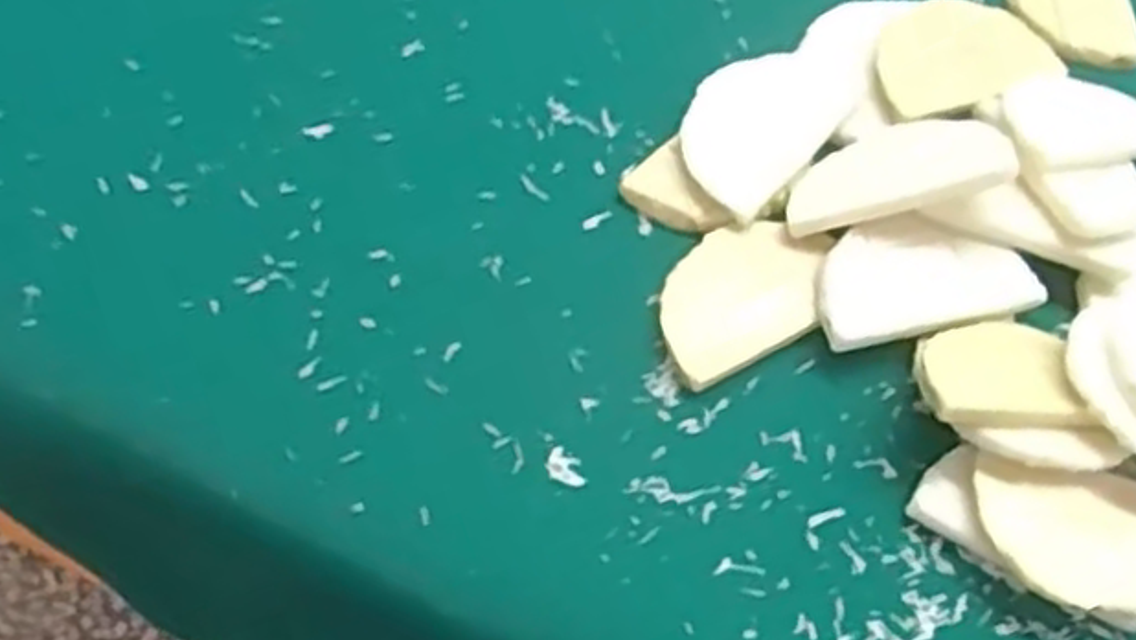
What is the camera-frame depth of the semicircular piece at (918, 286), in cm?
37.3
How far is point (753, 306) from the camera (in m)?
0.369
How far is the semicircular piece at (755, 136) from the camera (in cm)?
40.2
